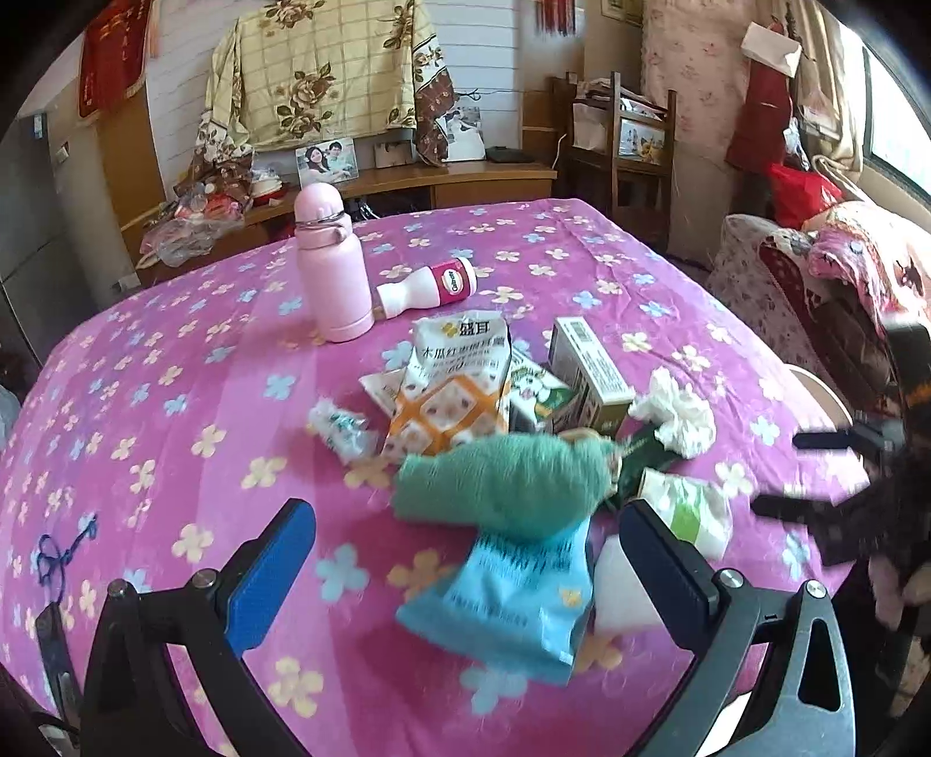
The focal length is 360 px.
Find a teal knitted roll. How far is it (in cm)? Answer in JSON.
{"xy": [528, 487], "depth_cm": 16.6}
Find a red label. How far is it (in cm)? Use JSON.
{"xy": [451, 274], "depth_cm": 37.3}
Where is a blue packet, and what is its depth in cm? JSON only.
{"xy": [512, 611], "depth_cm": 13.1}
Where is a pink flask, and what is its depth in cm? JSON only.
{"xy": [331, 261], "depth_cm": 29.8}
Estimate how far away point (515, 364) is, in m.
0.273
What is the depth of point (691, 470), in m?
0.241
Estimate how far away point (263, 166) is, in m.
1.066
